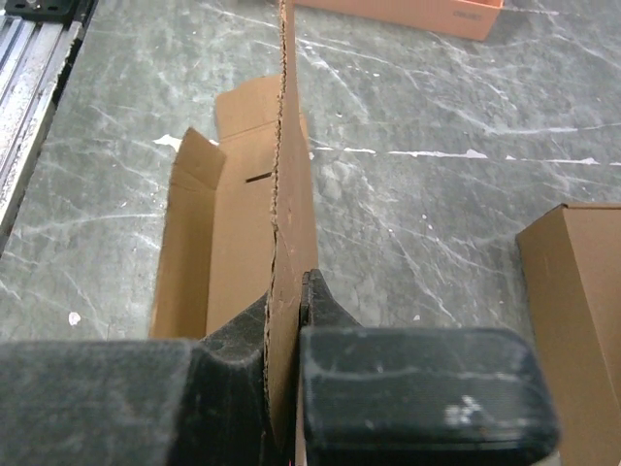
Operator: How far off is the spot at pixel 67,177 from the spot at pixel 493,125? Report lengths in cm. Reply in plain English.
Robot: The spot at pixel 493,125 and the spot at pixel 67,177 sit about 42.1 centimeters from each other.
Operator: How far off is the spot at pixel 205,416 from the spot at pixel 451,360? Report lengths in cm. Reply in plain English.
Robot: The spot at pixel 451,360 and the spot at pixel 205,416 sit about 2.4 centimeters from each other.
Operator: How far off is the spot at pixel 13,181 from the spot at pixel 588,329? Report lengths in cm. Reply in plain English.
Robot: The spot at pixel 588,329 and the spot at pixel 13,181 sit about 48.3 centimeters from each other.
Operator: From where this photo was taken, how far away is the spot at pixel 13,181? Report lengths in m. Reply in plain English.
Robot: From the lens, the spot at pixel 13,181 is about 0.342 meters away.
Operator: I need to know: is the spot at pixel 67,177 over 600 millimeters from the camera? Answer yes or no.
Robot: No.
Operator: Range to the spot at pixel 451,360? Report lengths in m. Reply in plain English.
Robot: The spot at pixel 451,360 lies at roughly 0.032 meters from the camera.
